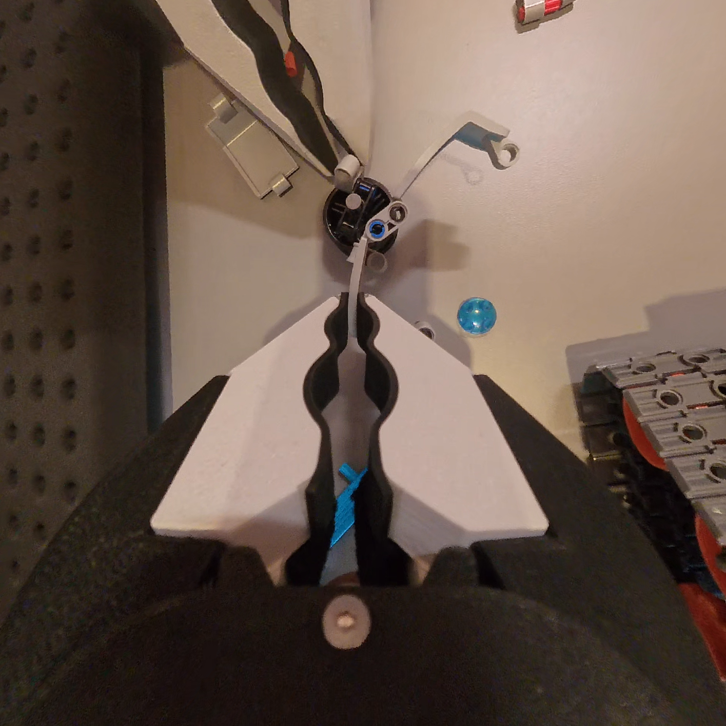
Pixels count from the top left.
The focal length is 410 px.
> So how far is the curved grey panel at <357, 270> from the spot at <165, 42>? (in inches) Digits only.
6.6
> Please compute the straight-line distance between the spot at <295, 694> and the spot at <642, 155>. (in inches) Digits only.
8.3
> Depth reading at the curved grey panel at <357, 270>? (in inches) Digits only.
5.3
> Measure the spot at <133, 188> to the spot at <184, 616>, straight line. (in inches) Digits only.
7.2
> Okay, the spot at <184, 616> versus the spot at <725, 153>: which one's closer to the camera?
spot at <184, 616>
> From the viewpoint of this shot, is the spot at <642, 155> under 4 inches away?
No
